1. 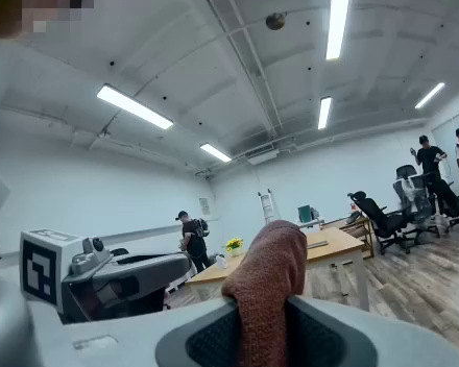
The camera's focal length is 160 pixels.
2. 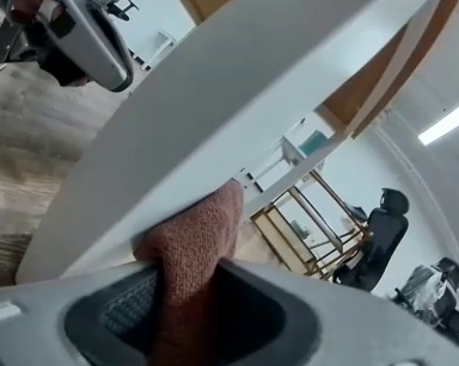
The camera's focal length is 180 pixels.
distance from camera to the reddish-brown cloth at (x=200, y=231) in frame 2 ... 0.10 m
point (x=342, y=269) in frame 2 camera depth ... 1.28 m
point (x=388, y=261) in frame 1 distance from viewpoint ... 1.17 m
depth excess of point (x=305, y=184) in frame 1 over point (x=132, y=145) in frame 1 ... 1.29 m
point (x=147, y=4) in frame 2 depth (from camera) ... 1.87 m
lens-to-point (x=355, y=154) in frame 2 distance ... 3.56 m
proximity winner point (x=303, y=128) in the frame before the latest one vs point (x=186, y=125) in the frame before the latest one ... Point (x=186, y=125) in the frame before the latest one
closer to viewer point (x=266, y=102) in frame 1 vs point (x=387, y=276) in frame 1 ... Point (x=387, y=276) in frame 1
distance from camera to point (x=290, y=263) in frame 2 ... 1.38 m
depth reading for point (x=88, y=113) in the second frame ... 0.51 m
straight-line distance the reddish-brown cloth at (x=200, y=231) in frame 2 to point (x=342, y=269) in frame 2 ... 1.64 m
